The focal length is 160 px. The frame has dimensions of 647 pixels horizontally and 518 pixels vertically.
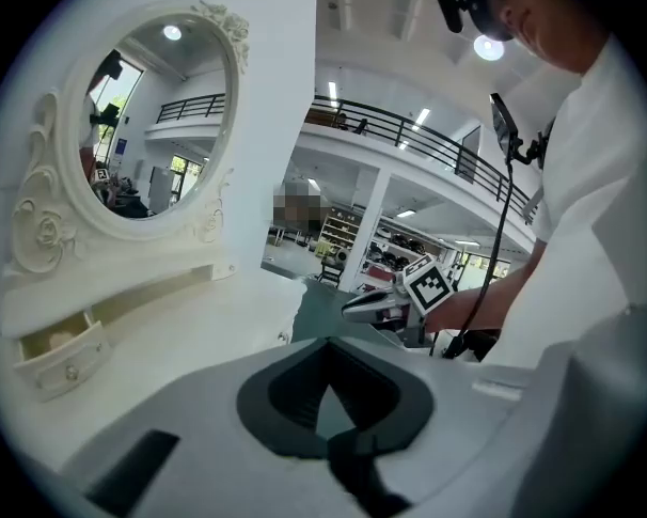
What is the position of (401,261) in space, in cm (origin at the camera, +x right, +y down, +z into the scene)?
(145.9, 3.6, 284.0)

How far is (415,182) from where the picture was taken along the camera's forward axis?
245.2 centimetres

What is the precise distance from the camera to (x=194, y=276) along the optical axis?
480mm

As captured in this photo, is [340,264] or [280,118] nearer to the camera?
[280,118]

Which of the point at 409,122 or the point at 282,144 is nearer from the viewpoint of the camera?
the point at 282,144

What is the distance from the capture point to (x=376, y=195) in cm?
259.7

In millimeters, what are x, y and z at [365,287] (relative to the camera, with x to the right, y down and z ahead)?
(868, 592, 3235)

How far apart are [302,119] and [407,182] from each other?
2.335 metres

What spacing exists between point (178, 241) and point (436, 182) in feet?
11.247

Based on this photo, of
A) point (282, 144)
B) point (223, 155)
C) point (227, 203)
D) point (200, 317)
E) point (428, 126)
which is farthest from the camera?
point (428, 126)

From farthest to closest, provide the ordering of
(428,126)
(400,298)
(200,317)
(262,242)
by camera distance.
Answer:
(428,126)
(262,242)
(200,317)
(400,298)

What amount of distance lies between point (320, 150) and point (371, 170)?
1.001m

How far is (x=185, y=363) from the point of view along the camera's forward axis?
21.0 cm

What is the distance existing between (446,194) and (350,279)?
236.3cm

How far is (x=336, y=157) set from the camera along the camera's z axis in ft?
9.041

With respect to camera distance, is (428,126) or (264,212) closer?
(264,212)

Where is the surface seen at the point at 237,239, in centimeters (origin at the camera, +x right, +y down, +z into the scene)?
(-45.2, -10.3, 78.8)

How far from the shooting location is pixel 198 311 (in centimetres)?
35.2

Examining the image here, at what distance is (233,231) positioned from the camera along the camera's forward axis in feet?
2.384

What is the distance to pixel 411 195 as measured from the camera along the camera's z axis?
128.14 inches

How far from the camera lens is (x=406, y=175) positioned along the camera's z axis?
2.457 meters

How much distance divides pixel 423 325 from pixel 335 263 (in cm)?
293.3

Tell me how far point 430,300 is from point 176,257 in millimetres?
635
